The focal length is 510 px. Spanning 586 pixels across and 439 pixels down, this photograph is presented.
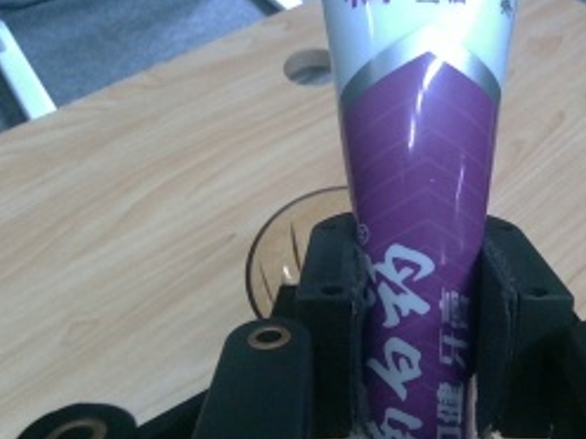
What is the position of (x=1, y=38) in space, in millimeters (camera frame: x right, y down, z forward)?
(-794, -496, 1553)

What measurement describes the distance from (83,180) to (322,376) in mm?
337

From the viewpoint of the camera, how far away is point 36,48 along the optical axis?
1610 millimetres

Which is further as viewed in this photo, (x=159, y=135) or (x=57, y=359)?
(x=159, y=135)

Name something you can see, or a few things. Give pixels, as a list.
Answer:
- toothpaste tube [419,194]

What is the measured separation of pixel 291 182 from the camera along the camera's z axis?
13.93 inches

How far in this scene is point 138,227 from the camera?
344 mm

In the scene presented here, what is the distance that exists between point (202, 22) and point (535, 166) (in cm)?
146.6

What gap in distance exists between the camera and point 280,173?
36.0 cm

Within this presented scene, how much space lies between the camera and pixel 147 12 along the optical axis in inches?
65.95

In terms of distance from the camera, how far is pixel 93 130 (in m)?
0.407

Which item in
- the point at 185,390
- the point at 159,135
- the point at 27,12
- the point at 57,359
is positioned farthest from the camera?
the point at 27,12

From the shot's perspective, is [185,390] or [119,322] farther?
[119,322]

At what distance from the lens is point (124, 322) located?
0.302 metres

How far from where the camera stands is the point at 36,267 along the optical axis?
1.096ft

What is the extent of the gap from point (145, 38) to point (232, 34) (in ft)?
4.065

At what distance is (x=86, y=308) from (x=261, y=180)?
0.133m

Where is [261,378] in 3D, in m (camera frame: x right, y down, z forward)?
(-0.004, 0.020, 0.064)
